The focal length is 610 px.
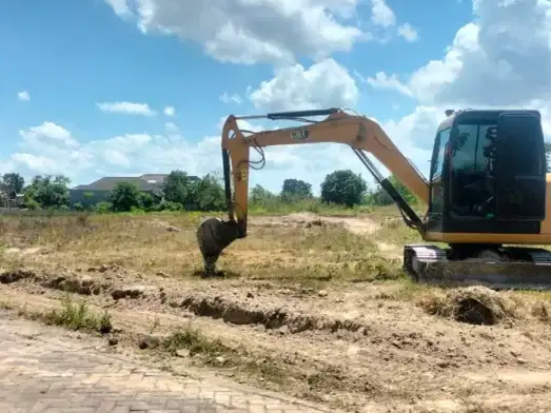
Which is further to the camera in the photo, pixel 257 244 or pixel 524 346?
pixel 257 244

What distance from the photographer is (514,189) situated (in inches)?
444

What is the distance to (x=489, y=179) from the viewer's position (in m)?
11.4

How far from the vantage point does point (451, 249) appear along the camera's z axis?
482 inches

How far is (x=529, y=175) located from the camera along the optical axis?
11.3m

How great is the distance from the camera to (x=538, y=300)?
896 centimetres

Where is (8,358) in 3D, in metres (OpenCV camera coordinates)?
(-3.12, 1.78, 6.86)

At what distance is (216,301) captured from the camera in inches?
368

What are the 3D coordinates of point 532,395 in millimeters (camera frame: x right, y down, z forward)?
(2346, 1737, 5675)

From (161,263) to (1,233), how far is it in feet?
40.2

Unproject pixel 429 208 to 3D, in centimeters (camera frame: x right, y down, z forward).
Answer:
(313, 4, 1271)

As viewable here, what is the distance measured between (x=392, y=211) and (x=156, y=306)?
3655 cm

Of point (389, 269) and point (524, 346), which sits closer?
point (524, 346)

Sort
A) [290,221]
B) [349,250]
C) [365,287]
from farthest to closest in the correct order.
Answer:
[290,221] → [349,250] → [365,287]

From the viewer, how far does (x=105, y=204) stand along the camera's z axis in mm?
65680

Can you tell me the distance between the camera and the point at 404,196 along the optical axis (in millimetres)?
14883

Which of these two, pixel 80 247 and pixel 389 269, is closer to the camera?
pixel 389 269

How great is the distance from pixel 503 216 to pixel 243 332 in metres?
5.76

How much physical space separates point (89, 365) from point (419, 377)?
11.8ft

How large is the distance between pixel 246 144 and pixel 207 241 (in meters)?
2.31

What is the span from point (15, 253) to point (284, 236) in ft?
34.8

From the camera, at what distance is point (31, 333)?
26.9 ft

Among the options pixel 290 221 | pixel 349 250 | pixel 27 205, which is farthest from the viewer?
pixel 27 205
